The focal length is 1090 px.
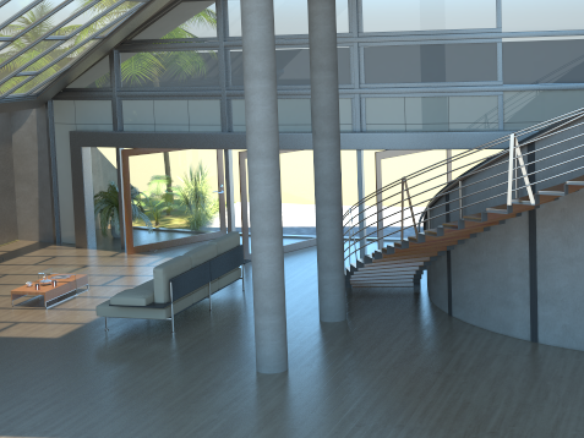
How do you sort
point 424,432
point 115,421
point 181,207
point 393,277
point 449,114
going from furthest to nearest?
point 181,207 > point 449,114 > point 393,277 > point 115,421 > point 424,432

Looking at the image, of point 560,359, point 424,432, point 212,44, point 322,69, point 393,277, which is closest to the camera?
point 424,432

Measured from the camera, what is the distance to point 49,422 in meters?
11.7

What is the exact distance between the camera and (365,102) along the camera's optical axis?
1855 centimetres

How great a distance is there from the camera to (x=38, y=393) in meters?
12.7

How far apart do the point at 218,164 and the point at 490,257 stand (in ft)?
28.7

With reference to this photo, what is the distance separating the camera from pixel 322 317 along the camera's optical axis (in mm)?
15167

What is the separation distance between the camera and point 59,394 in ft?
41.4

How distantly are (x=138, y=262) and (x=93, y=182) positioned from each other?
4.11 m

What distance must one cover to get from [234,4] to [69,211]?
561 cm

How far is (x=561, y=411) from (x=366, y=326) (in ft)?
13.4

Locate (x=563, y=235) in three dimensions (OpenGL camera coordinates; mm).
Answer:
(3314, -206, -13102)

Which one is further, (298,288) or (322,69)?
(298,288)

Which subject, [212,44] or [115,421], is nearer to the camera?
[115,421]

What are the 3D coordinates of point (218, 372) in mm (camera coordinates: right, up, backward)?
(-861, -1813, -13113)

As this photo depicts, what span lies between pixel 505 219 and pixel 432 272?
2365 millimetres

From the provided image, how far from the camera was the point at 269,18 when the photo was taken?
40.5 ft

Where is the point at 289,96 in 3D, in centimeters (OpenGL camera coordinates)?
(-4, 216, -1905)

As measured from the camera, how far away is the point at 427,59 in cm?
1808

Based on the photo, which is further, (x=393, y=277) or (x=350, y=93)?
(x=350, y=93)

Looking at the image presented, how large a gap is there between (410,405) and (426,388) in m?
0.57

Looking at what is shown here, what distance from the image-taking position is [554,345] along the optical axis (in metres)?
13.4

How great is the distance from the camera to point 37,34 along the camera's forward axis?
17.3 m
